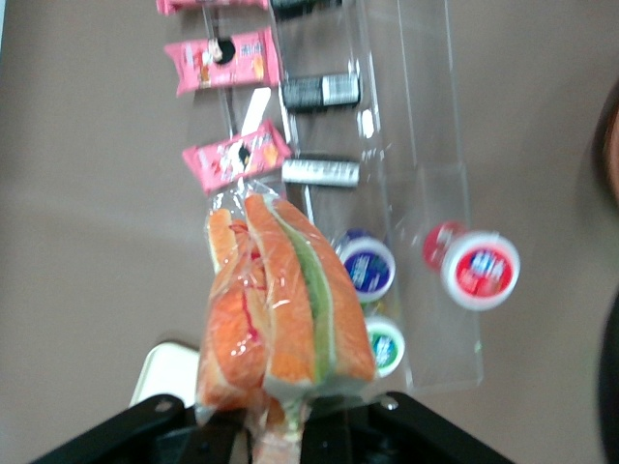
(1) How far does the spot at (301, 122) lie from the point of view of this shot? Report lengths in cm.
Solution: 48.0
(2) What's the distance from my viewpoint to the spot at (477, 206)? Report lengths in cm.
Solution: 50.3
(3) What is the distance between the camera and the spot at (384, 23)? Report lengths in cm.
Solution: 45.9
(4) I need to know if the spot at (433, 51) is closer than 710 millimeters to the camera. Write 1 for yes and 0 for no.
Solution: 1
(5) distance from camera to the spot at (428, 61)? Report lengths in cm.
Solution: 46.7
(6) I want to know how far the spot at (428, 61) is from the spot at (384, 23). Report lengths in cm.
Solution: 7.3
